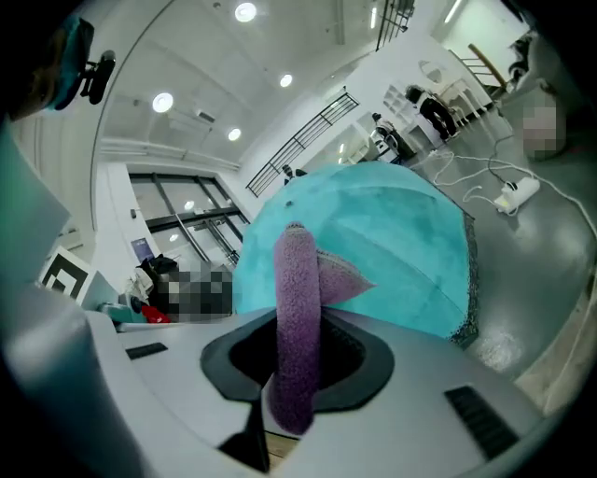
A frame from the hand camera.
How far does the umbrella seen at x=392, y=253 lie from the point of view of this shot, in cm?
22.2 cm.
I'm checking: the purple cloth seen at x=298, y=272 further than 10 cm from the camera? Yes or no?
No.
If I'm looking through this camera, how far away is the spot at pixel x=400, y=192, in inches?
11.1 in.
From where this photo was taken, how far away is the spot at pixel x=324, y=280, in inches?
4.2 in.
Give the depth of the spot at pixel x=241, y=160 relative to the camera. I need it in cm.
585.2 cm.
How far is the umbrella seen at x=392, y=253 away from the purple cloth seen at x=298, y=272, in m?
0.211 m.
